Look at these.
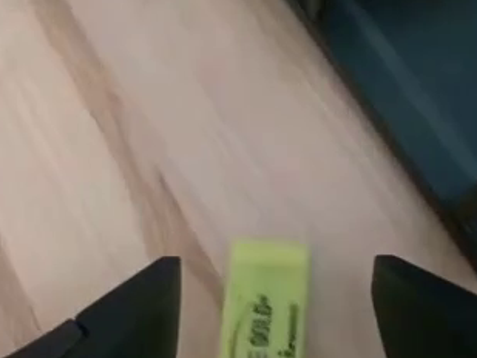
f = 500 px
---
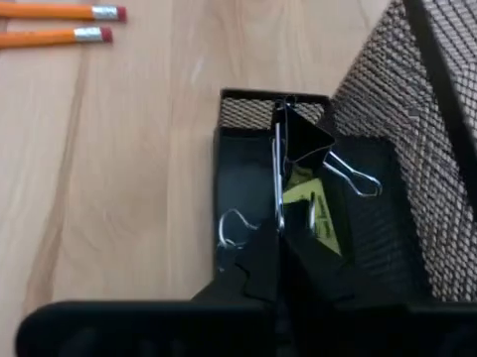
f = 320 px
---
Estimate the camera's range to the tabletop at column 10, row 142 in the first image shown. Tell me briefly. Somewhere near 142 millimetres.
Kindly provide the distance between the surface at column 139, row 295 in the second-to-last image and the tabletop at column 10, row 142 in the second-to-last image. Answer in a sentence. My estimate is 83 millimetres.
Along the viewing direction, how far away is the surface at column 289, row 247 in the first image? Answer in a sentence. That's 128 millimetres.
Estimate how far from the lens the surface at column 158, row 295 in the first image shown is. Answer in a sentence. It's about 83 millimetres away.
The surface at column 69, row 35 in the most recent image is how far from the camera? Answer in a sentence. I'd say 186 millimetres.
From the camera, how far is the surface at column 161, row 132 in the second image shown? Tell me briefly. 174 millimetres.
